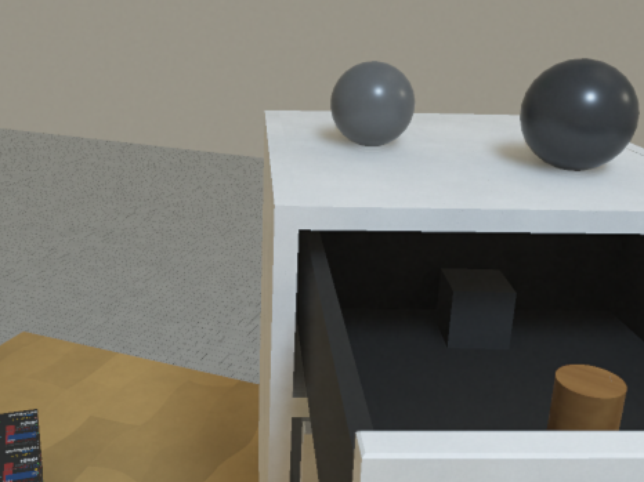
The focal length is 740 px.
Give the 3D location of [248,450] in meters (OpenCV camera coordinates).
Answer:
(-0.073, 0.208, 0.733)

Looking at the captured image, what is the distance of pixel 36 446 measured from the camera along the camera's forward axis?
1.991ft

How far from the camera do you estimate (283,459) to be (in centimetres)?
41.0

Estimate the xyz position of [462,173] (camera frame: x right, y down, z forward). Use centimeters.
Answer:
(8.3, -4.0, 44.2)

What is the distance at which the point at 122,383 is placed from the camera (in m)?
0.840

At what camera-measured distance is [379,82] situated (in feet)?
1.548

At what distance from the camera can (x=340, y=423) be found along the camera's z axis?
0.258 meters

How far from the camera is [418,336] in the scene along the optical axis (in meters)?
0.469

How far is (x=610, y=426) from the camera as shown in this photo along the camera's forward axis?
259 millimetres

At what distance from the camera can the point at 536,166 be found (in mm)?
467

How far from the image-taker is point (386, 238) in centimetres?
48.9

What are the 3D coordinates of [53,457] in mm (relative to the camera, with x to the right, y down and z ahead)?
(-259, 209, 704)
